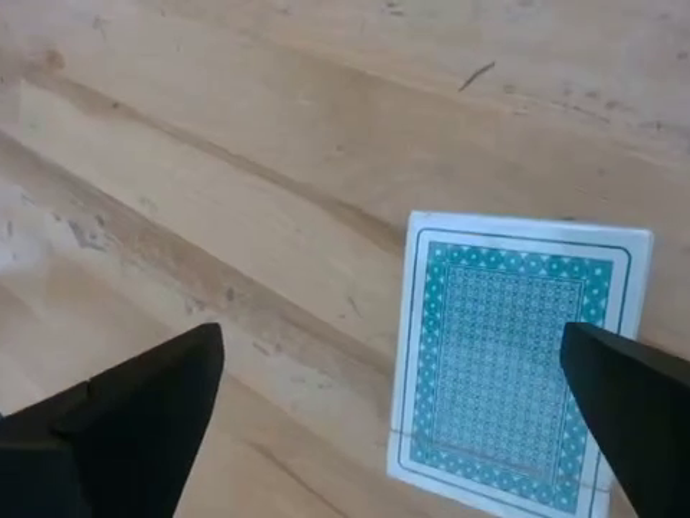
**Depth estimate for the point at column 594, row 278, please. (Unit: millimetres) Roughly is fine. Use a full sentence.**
The point at column 594, row 278 appears at a camera distance of 121 mm.

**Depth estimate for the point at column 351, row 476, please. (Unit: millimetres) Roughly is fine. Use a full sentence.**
The point at column 351, row 476 appears at a camera distance of 186 mm.

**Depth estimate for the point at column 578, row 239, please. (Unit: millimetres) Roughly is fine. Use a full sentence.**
The point at column 578, row 239 appears at a camera distance of 122 mm.

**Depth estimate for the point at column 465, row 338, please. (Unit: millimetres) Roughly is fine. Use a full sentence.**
The point at column 465, row 338 appears at a camera distance of 140 mm.

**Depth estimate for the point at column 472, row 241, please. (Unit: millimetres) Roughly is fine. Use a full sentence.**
The point at column 472, row 241 appears at a camera distance of 136 mm.

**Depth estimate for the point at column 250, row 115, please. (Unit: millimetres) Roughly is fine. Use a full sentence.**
The point at column 250, row 115 appears at a camera distance of 193 mm.

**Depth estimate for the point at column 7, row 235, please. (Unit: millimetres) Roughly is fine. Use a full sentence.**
Relative to the camera, the point at column 7, row 235 sits at a depth of 290 mm.

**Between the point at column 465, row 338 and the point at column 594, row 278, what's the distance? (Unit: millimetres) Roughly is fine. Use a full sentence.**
The distance from the point at column 465, row 338 to the point at column 594, row 278 is 40 mm.

